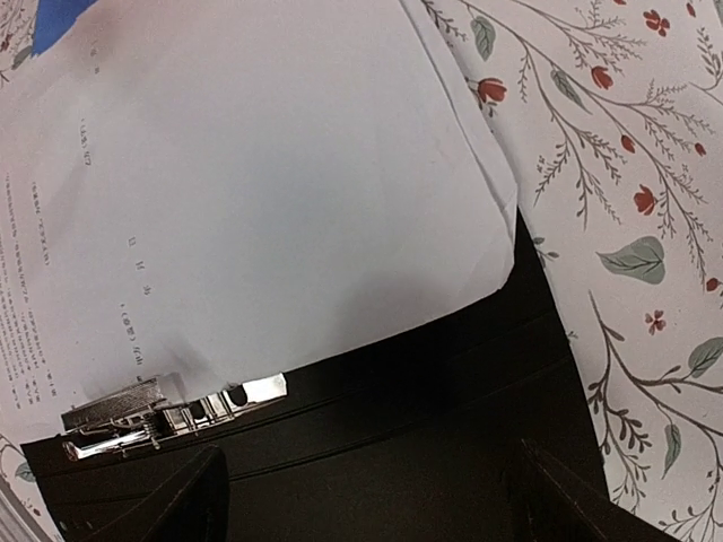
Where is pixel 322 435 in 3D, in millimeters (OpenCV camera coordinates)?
(-16, 63, 136)

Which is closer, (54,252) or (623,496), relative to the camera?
(623,496)

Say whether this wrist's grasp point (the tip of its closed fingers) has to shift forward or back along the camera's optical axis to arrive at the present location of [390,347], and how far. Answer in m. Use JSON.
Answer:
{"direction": "forward", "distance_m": 0.041}

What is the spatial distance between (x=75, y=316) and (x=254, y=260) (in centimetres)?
9.8

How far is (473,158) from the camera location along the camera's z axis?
0.425ft

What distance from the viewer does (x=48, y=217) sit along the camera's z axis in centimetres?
14.5

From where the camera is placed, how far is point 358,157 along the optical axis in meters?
0.133

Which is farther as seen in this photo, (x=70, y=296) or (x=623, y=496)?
(x=70, y=296)

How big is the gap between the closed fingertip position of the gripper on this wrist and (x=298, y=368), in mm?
53

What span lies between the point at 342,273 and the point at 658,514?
0.188 metres

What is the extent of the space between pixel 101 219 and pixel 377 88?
13.0cm

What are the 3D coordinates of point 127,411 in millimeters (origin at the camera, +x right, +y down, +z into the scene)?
(-93, 56, 125)

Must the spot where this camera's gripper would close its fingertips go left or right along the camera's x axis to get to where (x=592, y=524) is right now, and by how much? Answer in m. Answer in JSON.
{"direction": "right", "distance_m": 0.041}

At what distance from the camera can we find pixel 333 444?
0.135 m

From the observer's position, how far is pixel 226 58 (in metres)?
0.137

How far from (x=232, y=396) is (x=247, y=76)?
0.415 feet

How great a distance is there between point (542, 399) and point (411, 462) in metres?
0.054

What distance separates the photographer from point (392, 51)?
0.432 feet

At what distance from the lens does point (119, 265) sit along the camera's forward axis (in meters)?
0.142

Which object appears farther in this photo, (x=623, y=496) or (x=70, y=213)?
(x=70, y=213)

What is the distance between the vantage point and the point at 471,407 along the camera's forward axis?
130 millimetres

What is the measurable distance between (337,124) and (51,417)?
203 millimetres

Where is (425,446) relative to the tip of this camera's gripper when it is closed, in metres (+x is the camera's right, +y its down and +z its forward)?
(0.021, 0.014, 0.038)

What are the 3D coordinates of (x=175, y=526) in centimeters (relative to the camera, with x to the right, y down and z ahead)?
(-3.9, 5.4, 6.2)

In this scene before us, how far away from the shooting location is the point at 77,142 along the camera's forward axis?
14.3 centimetres
